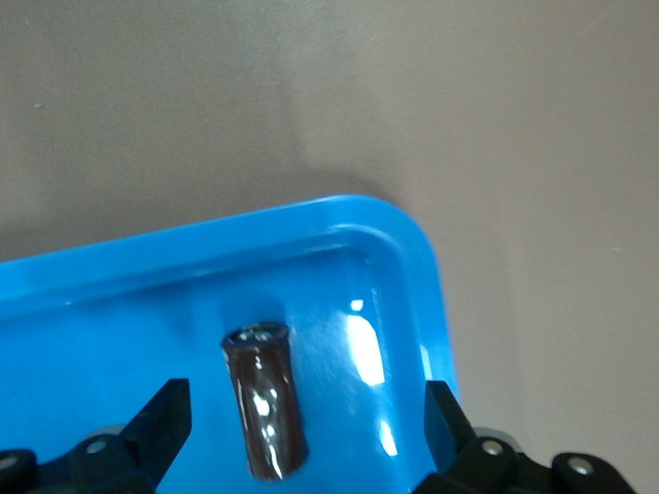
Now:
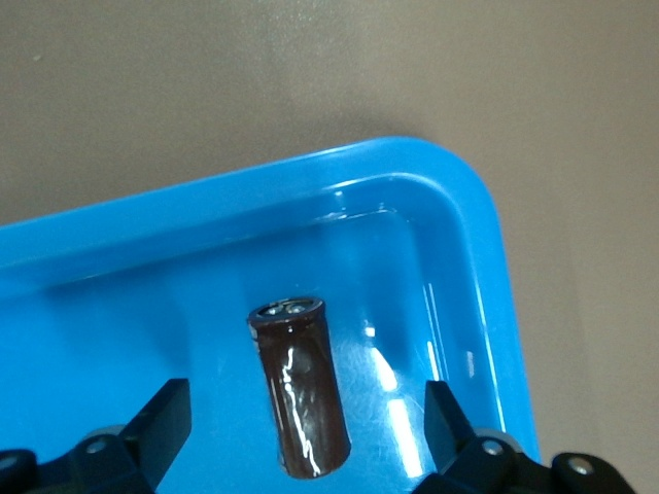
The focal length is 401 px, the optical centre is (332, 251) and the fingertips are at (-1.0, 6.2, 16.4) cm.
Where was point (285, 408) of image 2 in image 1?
[251, 422]
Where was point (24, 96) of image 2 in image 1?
[25, 139]
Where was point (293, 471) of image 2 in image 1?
[258, 476]
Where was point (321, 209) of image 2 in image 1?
[291, 248]
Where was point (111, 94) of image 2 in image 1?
[104, 138]
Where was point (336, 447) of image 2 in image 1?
[295, 452]
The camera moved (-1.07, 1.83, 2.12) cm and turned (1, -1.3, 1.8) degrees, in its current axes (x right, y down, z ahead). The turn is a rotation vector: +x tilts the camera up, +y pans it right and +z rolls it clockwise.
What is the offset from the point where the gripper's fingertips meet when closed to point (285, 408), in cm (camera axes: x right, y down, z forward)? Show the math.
Same point in image 1: (251, 422)
Lens distortion: small
Corrected for the turn = (251, 422) rotated by (-1, 1.3, -1.8) degrees = (265, 432)
Disparity in y = 432 - 408 = 24 px
Pixels from centre = 432 - 251 = 181 px
Depth = (focal length * move down - pixels from centre * move ahead) / disparity = (401 * 1.83 - 181 * 2.12) / 24 = (733.83 - 383.72) / 24 = 350.11 / 24 = 14.6 cm
Right of the camera = (x - centre x) * depth / focal length = (285 - 332) * 14.6 / 401 = -1.7 cm
Down from the camera = (y - centre y) * depth / focal length = (408 - 251) * 14.6 / 401 = 5.7 cm
Offset = (right, down, depth) - fingertips = (-1.7, 5.7, 14.6) - (-1.0, 6.2, 16.4) = (-0.7, -0.5, -1.8) cm
If I closed now, would that point be between the fingertips? yes
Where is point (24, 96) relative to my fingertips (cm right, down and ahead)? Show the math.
Same point in image 1: (25, 139)
Lens distortion: small
Corrected for the turn = (25, 139) rotated by (-1, 1.3, -1.8) degrees = (37, 158)
Disparity in y = 158 - 96 = 62 px
Pixels from centre = 158 - 251 = -93 px
Depth = (focal length * move down - pixels from centre * move ahead) / disparity = (401 * 1.83 - (-93) * 2.12) / 62 = (733.83 - (-197.16)) / 62 = 930.99 / 62 = 15.0 cm
Right of the camera ≈ -11.7 cm
Down from the camera ≈ -5.9 cm
Offset = (right, down, depth) - fingertips = (-11.7, -5.9, 15.0) - (-1.0, 6.2, 16.4) = (-10.7, -12.1, -1.4) cm
If I closed now, would that point be between the fingertips? no
